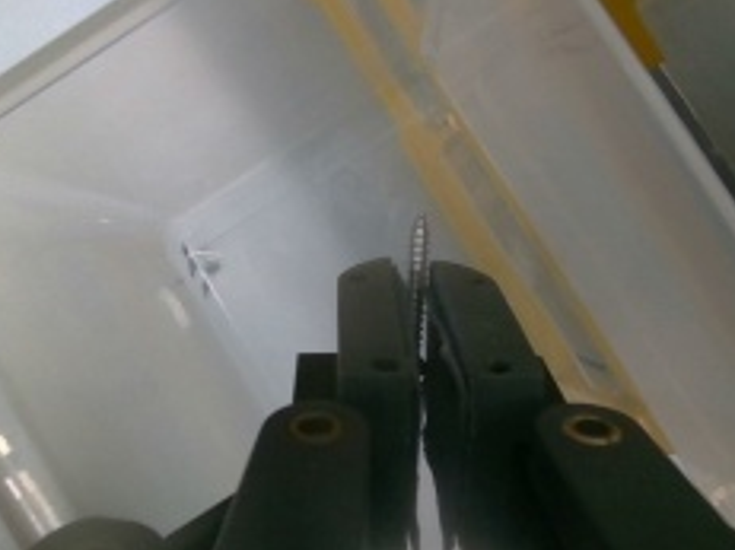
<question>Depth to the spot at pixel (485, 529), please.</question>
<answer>approx. 3.1 inches</answer>
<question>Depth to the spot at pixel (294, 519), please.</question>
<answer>approx. 2.3 inches</answer>
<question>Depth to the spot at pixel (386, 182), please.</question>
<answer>approx. 14.2 inches</answer>
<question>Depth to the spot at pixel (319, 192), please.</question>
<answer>approx. 14.2 inches</answer>
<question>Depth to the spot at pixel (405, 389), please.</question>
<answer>approx. 3.0 inches</answer>
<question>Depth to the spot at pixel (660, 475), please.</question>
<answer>approx. 2.5 inches</answer>
